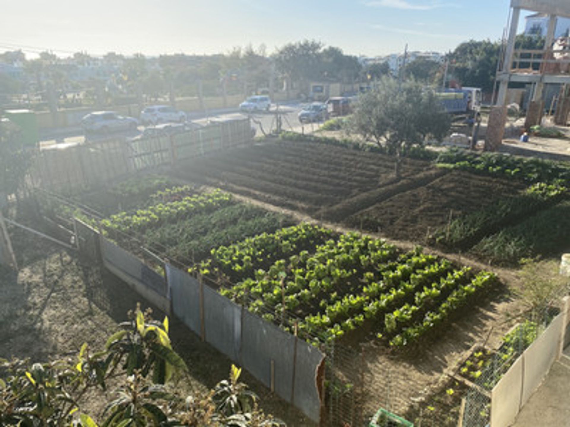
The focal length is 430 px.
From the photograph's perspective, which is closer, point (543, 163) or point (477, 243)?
point (477, 243)

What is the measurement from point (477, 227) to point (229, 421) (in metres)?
12.8

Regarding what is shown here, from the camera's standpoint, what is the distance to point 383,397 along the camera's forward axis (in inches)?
305

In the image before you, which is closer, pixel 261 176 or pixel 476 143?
pixel 261 176

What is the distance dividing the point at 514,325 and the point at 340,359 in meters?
4.14

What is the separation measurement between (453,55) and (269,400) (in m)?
72.2

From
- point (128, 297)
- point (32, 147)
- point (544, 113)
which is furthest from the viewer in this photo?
point (544, 113)

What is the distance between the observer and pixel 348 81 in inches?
2975

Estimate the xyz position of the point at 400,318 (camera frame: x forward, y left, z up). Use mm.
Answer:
(9477, -2540, -2305)

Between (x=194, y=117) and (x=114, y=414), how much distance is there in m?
43.7

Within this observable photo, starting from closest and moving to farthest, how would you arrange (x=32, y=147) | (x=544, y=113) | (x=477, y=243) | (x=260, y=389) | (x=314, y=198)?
(x=260, y=389) < (x=477, y=243) < (x=314, y=198) < (x=32, y=147) < (x=544, y=113)

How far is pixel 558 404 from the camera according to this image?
7480mm

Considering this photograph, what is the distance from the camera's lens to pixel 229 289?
36.8ft

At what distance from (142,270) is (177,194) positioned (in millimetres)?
7696

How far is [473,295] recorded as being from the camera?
1065cm

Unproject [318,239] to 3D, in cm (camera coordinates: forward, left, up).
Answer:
(1405, -110, -85)

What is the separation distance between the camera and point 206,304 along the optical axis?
904 cm

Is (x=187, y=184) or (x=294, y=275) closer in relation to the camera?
(x=294, y=275)

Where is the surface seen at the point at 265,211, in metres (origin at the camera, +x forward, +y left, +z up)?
(16.34, 0.74, 0.08)

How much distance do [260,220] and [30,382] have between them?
11543 mm

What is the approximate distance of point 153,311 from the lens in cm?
1049

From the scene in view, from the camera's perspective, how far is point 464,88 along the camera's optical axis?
144ft

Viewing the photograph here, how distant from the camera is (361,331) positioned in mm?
9453
